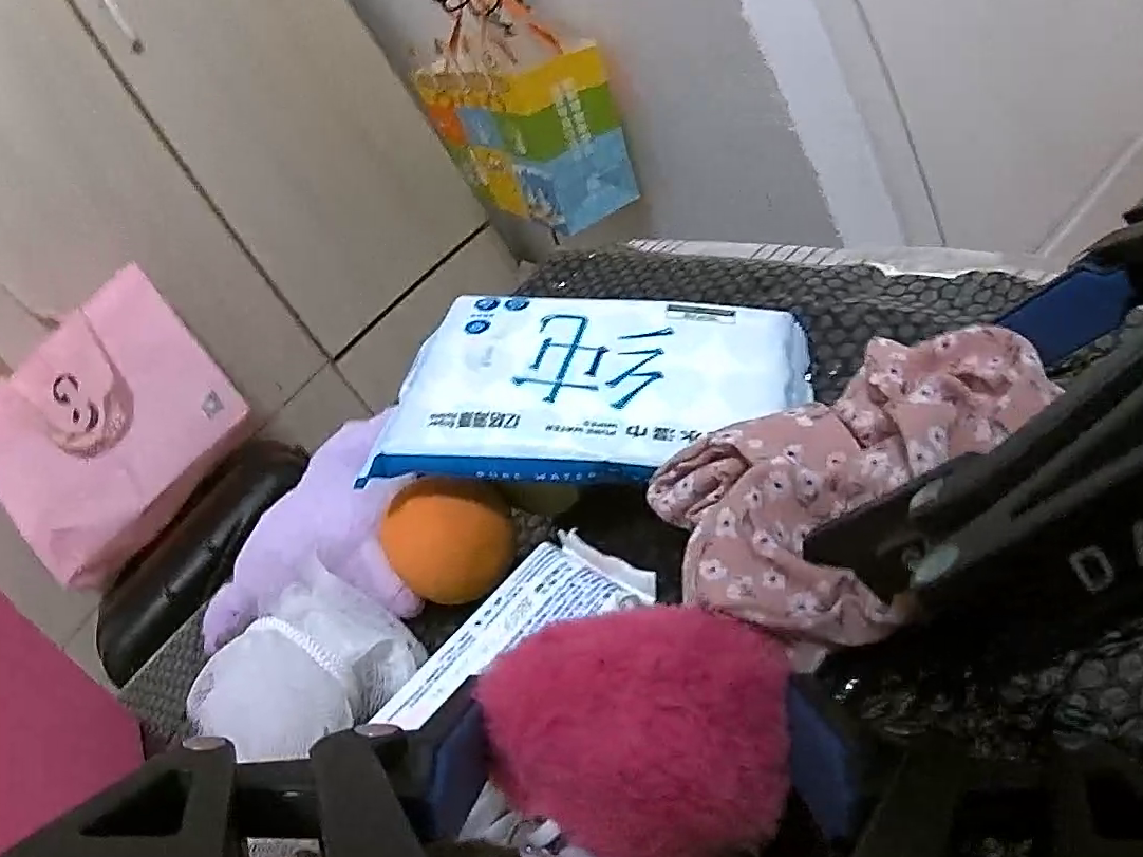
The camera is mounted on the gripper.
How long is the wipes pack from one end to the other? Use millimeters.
Approximately 119 mm.
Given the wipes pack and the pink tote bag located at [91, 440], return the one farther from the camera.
The pink tote bag.
